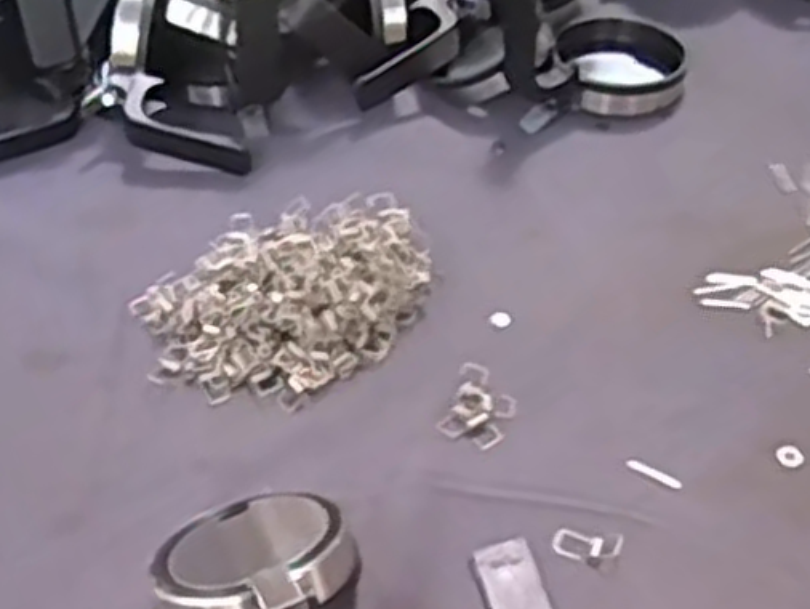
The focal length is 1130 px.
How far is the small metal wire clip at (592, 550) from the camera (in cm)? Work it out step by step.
Edge pixels: (551, 542), (621, 551)
Real span ≈ 2.6 cm
Span in pixels = √((621 − 551)² + (551 − 542)²) = 71 px
Distance = focal length × real span / span in pixels = 1130 × 2.6 / 71 = 41.4 cm
